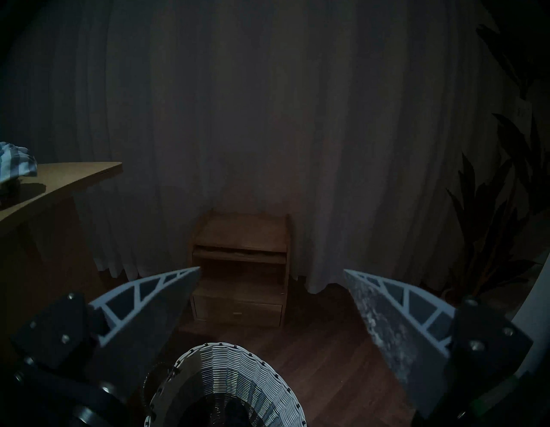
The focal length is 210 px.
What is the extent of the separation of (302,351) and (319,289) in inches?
14.55

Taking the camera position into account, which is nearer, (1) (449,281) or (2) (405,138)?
(2) (405,138)

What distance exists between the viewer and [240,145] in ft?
2.94

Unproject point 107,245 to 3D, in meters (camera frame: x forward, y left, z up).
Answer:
(1.049, 0.908, -0.184)

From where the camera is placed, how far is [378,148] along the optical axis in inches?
31.94

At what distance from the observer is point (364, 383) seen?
68.1cm

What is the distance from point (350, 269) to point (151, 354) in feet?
3.69

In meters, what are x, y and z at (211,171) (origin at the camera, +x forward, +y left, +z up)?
(0.945, 0.279, 0.185)

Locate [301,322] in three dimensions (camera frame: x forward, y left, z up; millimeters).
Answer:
(938, -137, -512)

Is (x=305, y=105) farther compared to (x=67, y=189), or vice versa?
(x=305, y=105)

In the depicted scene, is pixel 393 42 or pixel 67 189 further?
pixel 393 42

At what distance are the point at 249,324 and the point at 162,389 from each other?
568mm

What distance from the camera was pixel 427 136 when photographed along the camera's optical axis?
0.76m

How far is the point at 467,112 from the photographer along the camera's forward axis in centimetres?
72.4

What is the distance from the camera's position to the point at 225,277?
0.94 m

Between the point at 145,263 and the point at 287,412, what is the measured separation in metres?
1.04

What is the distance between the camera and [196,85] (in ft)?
2.58

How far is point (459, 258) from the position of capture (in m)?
1.00

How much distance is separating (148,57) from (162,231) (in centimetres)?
78.7

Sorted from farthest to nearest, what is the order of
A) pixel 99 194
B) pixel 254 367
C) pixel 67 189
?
pixel 99 194 → pixel 254 367 → pixel 67 189

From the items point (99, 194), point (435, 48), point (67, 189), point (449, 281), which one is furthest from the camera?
point (449, 281)

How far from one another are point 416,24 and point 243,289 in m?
1.28

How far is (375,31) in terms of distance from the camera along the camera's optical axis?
635 mm
